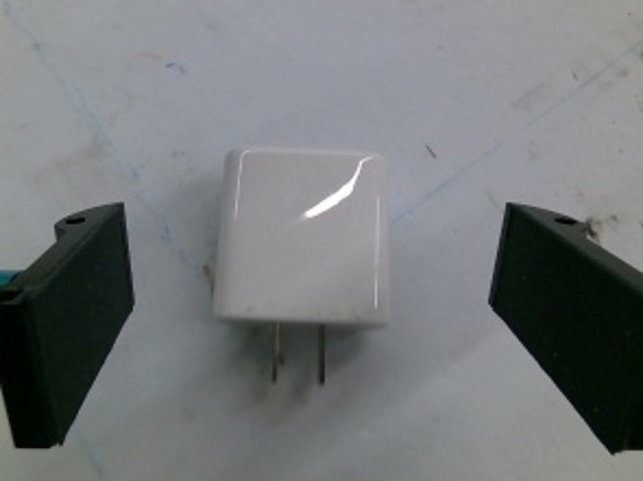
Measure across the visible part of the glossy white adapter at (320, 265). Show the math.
Physical size: about 4.6 cm
Endpoints: (216, 265), (389, 265)
Size in the image = 389 - 216 = 173 px
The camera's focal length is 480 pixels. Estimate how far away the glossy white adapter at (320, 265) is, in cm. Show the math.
Distance = focal length * physical size / size in the image = 480 * 4.6 / 173 = 12.8 cm
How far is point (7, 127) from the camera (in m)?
0.166
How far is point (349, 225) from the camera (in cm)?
12.8
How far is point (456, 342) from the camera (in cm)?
14.6
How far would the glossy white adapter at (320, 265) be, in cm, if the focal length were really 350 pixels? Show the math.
Distance = focal length * physical size / size in the image = 350 * 4.6 / 173 = 9.3 cm
